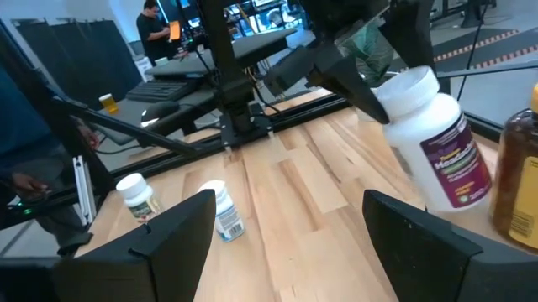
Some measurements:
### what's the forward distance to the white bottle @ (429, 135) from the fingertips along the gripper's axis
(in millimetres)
roughly 113 millimetres

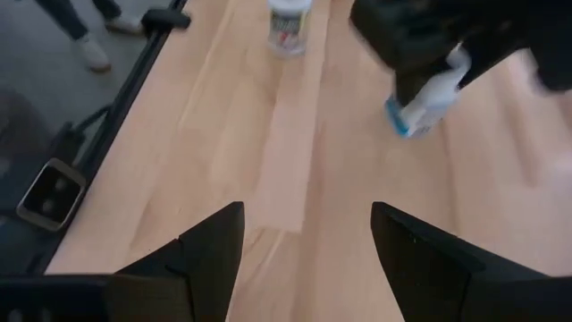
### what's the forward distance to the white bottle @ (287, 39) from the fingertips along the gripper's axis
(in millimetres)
roughly 259 millimetres

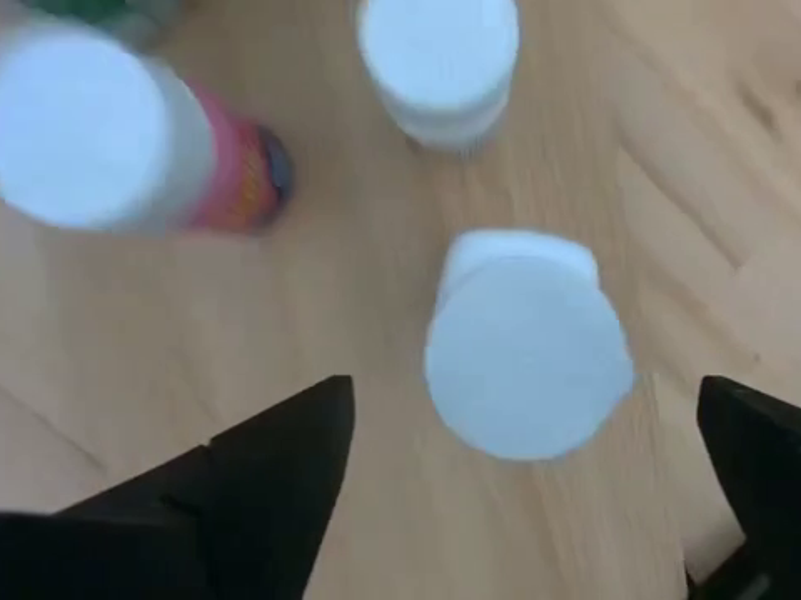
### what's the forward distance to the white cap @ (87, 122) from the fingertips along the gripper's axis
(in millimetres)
roughly 11 millimetres

